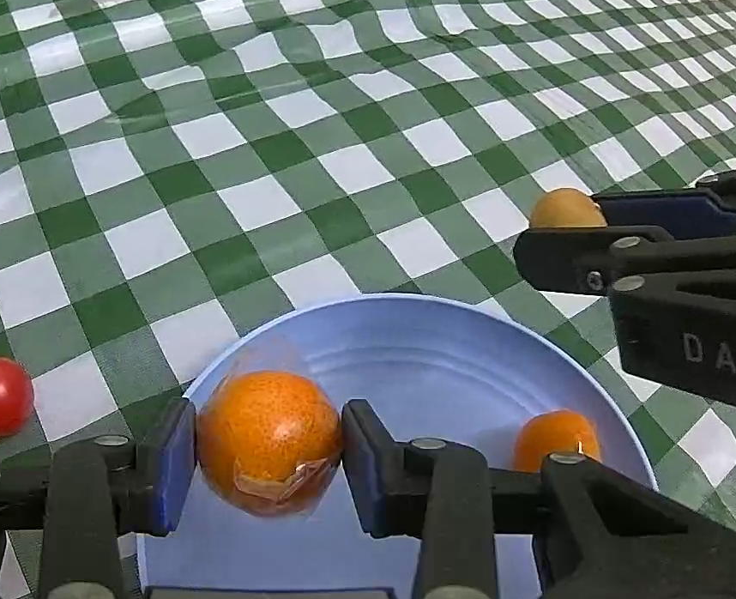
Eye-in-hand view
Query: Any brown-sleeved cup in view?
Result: nope
Query: At which pixel can you see a plate, and how far away, in centimeters? Not visible? Then just say none.
Result: (427,347), 27.5 cm
Query: How far from the camera would you say point (496,240) is in centimeters?
Result: It's roughly 34.3 cm from the lens.
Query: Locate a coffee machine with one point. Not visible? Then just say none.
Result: none
